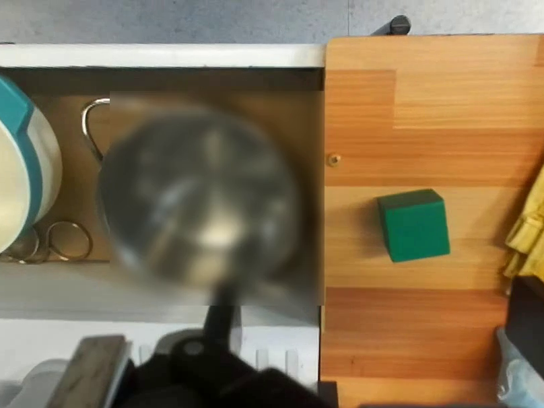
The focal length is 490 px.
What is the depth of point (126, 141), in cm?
30.9
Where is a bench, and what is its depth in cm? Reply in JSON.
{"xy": [437, 324], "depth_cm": 29.1}
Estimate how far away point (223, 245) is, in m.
0.34
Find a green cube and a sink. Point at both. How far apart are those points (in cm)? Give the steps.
Green cube: at (415, 227), depth ~ 24.7 cm
Sink: at (94, 55), depth ~ 27.0 cm
Difference in the image plane ~ 19.5 cm
Depth difference = 27.0 - 24.7 = 2.3 cm
Straight-line distance = sqrt(difference in the image plane**2 + depth difference**2) = sqrt(19.5**2 + 2.3**2) = 19.6 cm
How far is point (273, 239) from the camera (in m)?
0.33
